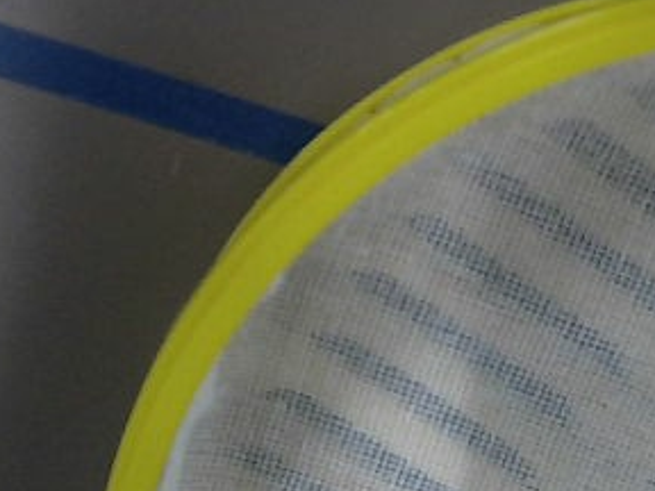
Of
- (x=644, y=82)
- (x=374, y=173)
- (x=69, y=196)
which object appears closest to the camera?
(x=374, y=173)

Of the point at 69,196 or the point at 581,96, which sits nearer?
the point at 581,96

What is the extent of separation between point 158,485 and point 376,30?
0.097 m

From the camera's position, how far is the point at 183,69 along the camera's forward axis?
21.4 centimetres

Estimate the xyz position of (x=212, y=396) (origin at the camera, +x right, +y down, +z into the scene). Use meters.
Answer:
(-0.023, 0.030, 0.208)

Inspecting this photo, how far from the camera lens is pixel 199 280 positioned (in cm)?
22.1

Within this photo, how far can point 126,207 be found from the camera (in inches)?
8.63

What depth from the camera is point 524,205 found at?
0.205 metres

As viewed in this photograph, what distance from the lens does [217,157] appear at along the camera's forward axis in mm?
217

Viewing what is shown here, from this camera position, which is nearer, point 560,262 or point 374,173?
point 374,173

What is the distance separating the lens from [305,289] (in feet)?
0.678

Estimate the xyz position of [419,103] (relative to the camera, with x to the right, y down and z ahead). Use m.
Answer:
(0.014, -0.021, 0.160)

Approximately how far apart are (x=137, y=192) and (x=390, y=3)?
0.063m

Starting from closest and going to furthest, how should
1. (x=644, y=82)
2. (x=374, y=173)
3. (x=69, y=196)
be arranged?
(x=374, y=173) → (x=644, y=82) → (x=69, y=196)

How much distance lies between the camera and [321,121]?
0.214m

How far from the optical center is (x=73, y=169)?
0.218 metres

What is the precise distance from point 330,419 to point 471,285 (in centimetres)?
4.0

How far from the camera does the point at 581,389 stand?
0.210 metres

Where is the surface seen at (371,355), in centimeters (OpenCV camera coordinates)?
(0.9, 2.2, 21.0)

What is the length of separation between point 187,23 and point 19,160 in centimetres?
4.3

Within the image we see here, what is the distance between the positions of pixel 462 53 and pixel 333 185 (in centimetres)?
6.2

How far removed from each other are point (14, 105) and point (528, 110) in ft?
0.329
